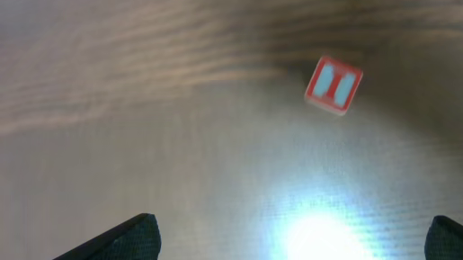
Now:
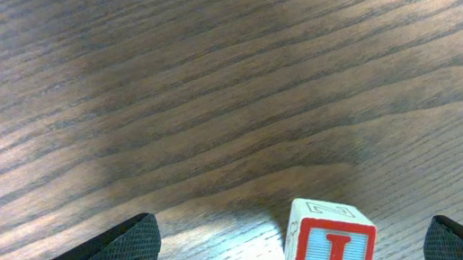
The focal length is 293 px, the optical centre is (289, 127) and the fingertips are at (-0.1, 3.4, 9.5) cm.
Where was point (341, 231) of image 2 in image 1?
[341, 70]
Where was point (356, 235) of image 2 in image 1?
[349, 73]
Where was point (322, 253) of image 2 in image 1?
[327, 80]
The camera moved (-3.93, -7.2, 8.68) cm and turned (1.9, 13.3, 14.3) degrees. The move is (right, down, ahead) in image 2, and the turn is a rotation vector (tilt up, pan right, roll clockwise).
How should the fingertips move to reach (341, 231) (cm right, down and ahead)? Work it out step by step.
In image 1: (341, 70)
Lens distortion: small
Corrected for the turn = (341, 70) rotated by (-1.9, -13.3, -14.3) degrees = (259, 78)
Shift in y = 78 - 231 = -153 px
Pixels from centre = 78 - 127 = -49 px
Depth = (focal length × move down - pixels from centre × move ahead) / shift = (293 × (-7.2) - (-49) × 8.68) / (-153) = (-2109.6 - (-425.32)) / (-153) = -1684.28 / (-153) = 11.0 cm
Right of the camera = (x - centre x) × depth / focal length = (341 - 289) × 11.0 / 293 = 2.0 cm
Down from the camera = (y - centre y) × depth / focal length = (231 - 127) × 11.0 / 293 = 3.9 cm
From the fingertips = (right, down, depth) - fingertips = (2.0, 3.9, 11.0) - (-0.1, 3.4, 9.5) = (2.1, 0.5, 1.5) cm
Between the fingers? maybe
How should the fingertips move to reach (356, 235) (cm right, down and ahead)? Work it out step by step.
In image 1: (349, 73)
Lens distortion: small
Corrected for the turn = (349, 73) rotated by (-1.9, -13.3, -14.3) degrees = (267, 79)
Shift in y = 79 - 235 = -156 px
Pixels from centre = 79 - 127 = -48 px
Depth = (focal length × move down - pixels from centre × move ahead) / shift = (293 × (-7.2) - (-48) × 8.68) / (-156) = (-2109.6 - (-416.64)) / (-156) = -1692.96 / (-156) = 10.9 cm
Right of the camera = (x - centre x) × depth / focal length = (356 - 289) × 10.9 / 293 = 2.5 cm
Down from the camera = (y - centre y) × depth / focal length = (235 - 127) × 10.9 / 293 = 4.0 cm
From the fingertips = (right, down, depth) - fingertips = (2.5, 4.0, 10.9) - (-0.1, 3.4, 9.5) = (2.6, 0.6, 1.4) cm
Between the fingers? maybe
